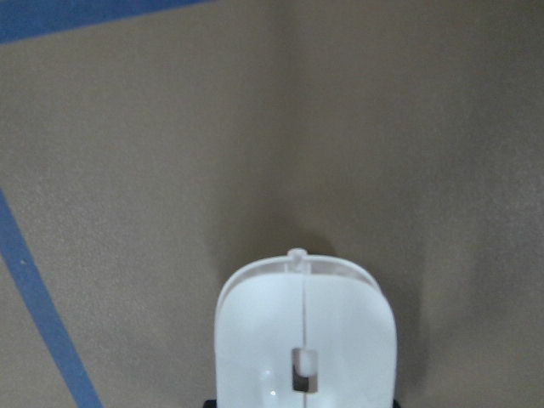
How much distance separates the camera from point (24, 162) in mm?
124

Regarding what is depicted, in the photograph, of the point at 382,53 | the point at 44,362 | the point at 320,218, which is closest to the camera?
the point at 382,53

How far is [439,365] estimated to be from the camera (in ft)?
0.50

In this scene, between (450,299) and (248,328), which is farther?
(450,299)

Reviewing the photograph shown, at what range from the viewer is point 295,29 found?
0.11 metres

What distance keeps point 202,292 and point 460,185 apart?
3.72 inches

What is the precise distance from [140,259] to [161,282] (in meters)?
0.01

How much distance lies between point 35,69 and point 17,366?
0.12 meters

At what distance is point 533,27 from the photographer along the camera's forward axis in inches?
4.24

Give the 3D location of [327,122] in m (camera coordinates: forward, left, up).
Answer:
(0.117, -0.017, 0.025)

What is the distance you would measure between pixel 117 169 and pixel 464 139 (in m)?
0.11

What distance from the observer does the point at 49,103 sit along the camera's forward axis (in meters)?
0.12

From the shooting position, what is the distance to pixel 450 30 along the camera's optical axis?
0.351 ft

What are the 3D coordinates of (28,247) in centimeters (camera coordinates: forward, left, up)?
(13.5, 8.4, -1.4)

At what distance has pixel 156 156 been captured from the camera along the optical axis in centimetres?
12.3

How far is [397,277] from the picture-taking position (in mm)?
139

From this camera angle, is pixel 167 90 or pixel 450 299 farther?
pixel 450 299

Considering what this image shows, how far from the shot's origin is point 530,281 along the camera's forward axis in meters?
0.14

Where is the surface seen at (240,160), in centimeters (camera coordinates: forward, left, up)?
(12.2, 1.0, 1.4)

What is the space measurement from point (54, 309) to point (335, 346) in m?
0.10

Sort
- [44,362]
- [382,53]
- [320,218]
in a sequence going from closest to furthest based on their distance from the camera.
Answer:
1. [382,53]
2. [320,218]
3. [44,362]

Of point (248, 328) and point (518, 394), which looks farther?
point (518, 394)
